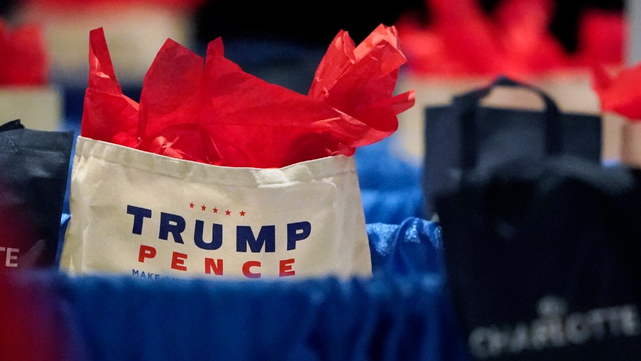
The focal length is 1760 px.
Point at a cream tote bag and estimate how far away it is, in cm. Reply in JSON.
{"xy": [211, 217], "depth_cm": 229.6}
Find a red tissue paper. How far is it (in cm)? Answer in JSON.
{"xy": [250, 105], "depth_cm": 235.7}
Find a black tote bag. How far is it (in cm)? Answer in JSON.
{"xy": [550, 285], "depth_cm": 182.9}
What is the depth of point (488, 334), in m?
1.836
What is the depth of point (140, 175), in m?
2.310
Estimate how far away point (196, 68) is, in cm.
237.5
